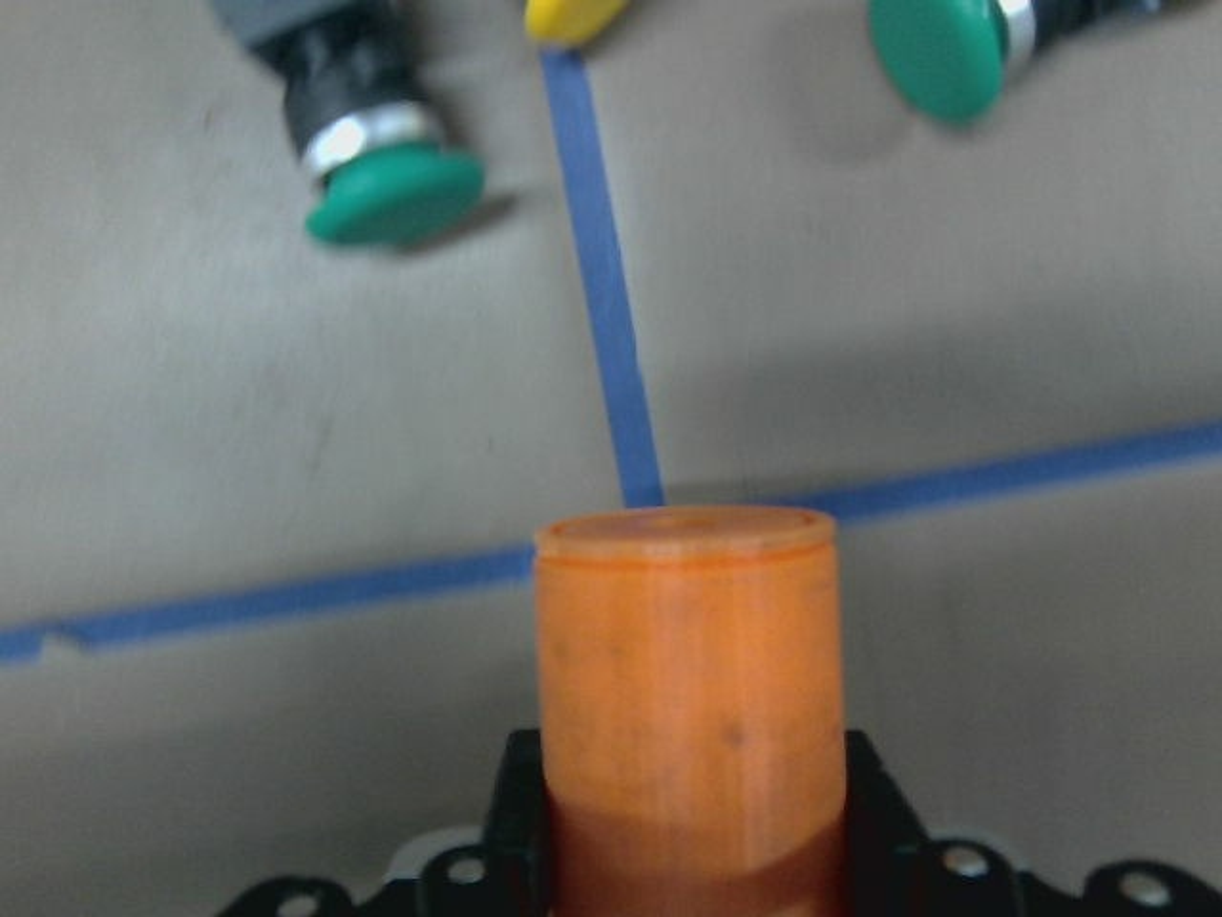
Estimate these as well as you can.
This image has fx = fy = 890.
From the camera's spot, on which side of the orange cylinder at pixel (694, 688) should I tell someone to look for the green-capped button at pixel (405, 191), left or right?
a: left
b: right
a

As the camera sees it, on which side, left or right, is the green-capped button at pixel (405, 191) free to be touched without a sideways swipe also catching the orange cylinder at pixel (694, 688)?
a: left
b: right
a

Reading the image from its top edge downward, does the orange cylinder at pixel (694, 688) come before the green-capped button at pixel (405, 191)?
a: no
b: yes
a

